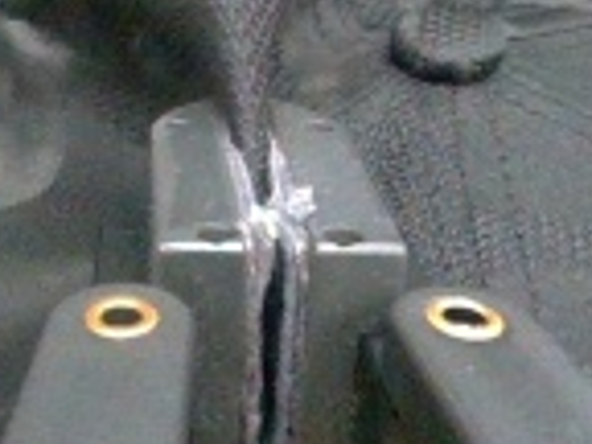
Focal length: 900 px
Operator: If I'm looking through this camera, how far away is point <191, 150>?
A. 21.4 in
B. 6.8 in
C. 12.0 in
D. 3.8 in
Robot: D
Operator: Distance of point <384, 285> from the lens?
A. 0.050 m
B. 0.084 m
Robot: B
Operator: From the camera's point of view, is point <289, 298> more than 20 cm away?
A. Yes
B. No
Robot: B
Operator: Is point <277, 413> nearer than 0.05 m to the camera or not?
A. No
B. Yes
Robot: A
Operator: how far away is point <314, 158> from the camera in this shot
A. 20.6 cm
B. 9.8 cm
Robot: B
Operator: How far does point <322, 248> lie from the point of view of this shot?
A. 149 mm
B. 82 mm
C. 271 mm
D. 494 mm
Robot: B
